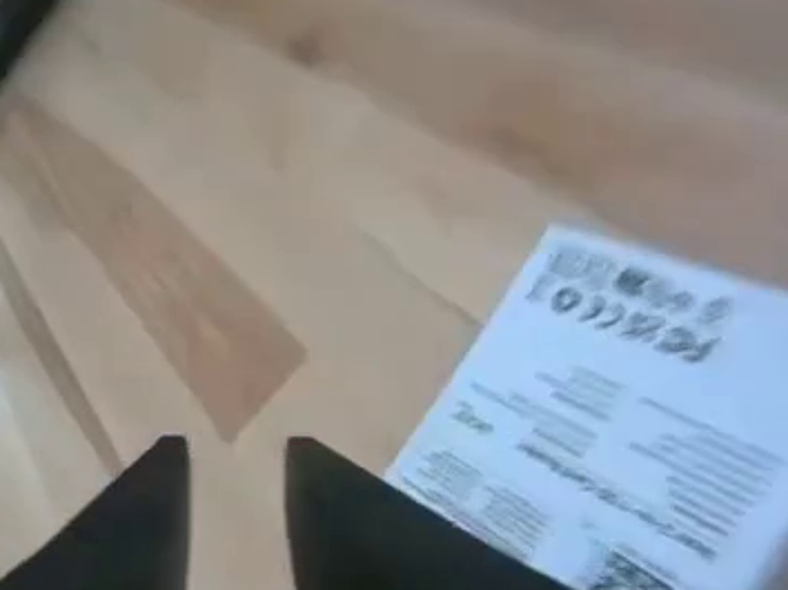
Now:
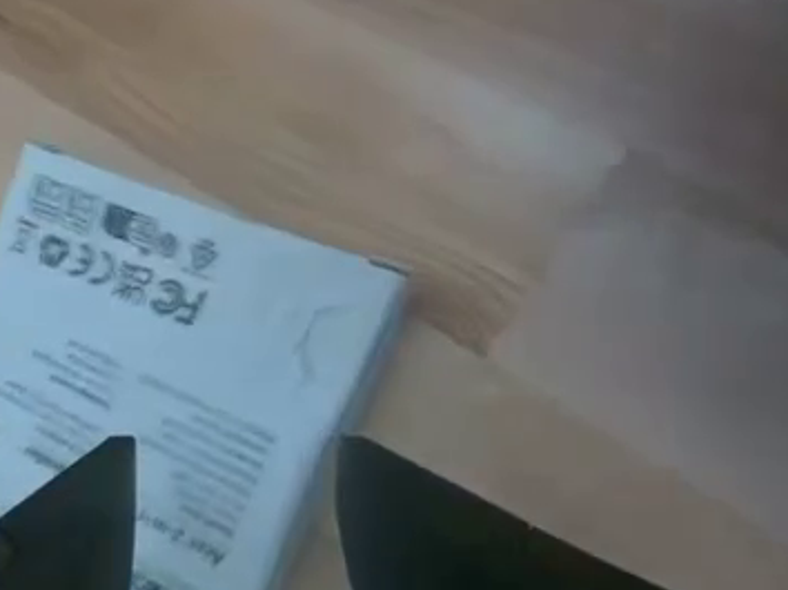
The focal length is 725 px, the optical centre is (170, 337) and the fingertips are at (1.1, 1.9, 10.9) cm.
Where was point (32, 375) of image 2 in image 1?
[534, 390]
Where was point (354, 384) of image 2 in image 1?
out of view
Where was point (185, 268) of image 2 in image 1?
[698, 319]
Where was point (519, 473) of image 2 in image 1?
out of view
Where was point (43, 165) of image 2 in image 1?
[567, 239]
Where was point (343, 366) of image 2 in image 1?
out of view
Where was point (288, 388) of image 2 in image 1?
out of view
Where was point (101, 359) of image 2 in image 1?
[604, 383]
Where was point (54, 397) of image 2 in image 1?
[553, 408]
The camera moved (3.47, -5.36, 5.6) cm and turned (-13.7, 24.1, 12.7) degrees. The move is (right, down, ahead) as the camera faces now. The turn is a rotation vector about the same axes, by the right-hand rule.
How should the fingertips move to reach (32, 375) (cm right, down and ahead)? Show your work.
Match in image 1: (534, 390)
Lens distortion: small
Without the rotation = (534, 390) rotated by (13.7, -24.1, -12.7) degrees = (191, 175)
Parallax in y = 175 - 375 = -200 px
Pixels from centre = 175 - 337 = -162 px
Depth = (focal length · move down - pixels from centre · move ahead) / parallax = (725 · (-5.36) - (-162) · 5.6) / (-200) = (-3886 - (-907.2)) / (-200) = -2978.8 / (-200) = 14.9 cm
Right of the camera = (x - centre x) · depth / focal length = (32 - 170) · 14.9 / 725 = -2.8 cm
Down from the camera = (y - centre y) · depth / focal length = (375 - 337) · 14.9 / 725 = 0.8 cm
From the fingertips = (right, down, depth) - fingertips = (-2.8, 0.8, 14.9) - (1.1, 1.9, 10.9) = (-3.9, -1.1, 4.0) cm
Is that point where the fingertips would close? no
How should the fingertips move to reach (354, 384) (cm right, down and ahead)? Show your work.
Match in image 1: out of view, so can't triangulate
Depth by eye ≈ 12.6 cm
Right of the camera = (x - centre x) · depth / focal length = (354 - 170) · 12.6 / 725 = 3.2 cm
Down from the camera = (y - centre y) · depth / focal length = (384 - 337) · 12.6 / 725 = 0.8 cm
From the fingertips = (right, down, depth) - fingertips = (3.2, 0.8, 12.6) - (1.1, 1.9, 10.9) = (2.1, -1.1, 1.7) cm
Is that point where the fingertips would close? no
